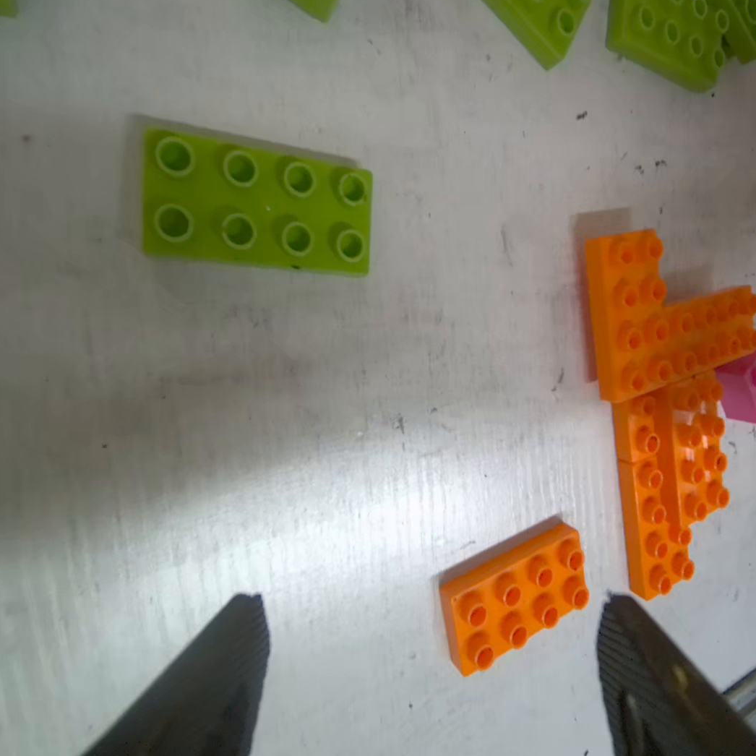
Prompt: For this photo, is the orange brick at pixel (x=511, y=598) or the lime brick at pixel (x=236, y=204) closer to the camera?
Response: the lime brick

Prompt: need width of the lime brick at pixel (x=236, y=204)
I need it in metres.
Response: about 0.031 metres

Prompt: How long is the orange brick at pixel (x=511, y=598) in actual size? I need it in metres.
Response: about 0.060 metres

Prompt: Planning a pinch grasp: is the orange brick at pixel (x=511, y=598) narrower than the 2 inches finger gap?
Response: yep

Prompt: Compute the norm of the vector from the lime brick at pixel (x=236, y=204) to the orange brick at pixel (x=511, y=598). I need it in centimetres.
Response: about 16.2 centimetres

